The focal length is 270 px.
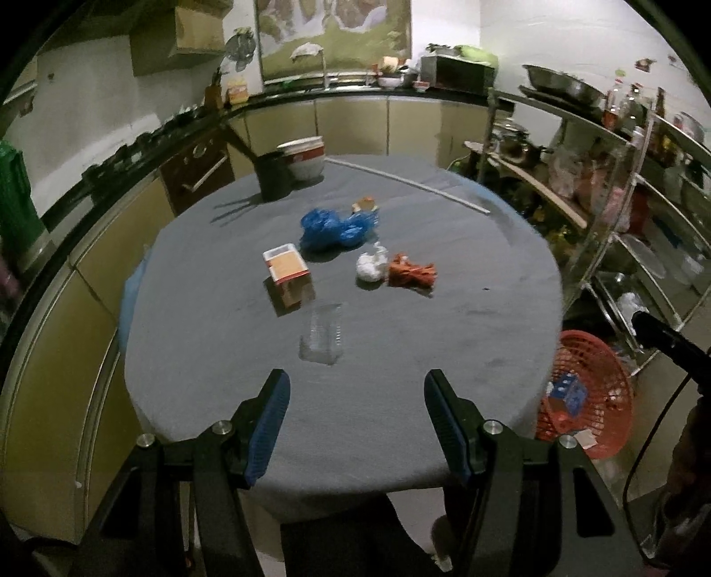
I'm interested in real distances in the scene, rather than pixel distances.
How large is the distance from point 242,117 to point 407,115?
3.234 ft

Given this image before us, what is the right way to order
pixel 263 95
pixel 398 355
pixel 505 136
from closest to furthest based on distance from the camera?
1. pixel 398 355
2. pixel 505 136
3. pixel 263 95

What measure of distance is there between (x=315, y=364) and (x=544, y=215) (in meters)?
0.95

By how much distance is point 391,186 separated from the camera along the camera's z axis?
1.946 ft

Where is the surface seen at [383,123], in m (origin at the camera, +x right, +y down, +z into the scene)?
(0.179, -1.072, 1.361)

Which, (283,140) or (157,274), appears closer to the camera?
(157,274)

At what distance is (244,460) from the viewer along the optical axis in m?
0.07

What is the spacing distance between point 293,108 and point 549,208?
142.0cm

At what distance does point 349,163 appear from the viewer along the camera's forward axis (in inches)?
27.63

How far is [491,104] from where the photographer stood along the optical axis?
0.77 metres

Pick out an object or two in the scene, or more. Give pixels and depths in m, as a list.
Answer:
- orange wrapper (410, 275): 0.373 m
- counter (213, 320): 0.349 m
- orange carton (288, 275): 0.337 m
- small orange scrap (364, 205): 0.497 m
- white wad (370, 267): 0.371 m
- blue bag (338, 227): 0.408 m

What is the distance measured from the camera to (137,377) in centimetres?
28.2

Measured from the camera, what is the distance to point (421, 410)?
26.1cm

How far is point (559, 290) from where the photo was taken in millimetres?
357

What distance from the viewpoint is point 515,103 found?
1.19 meters

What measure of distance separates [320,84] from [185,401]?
84.20 inches

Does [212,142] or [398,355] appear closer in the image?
[398,355]

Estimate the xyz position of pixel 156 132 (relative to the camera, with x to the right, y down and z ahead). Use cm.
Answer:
(-88.5, -76.5, 79.4)
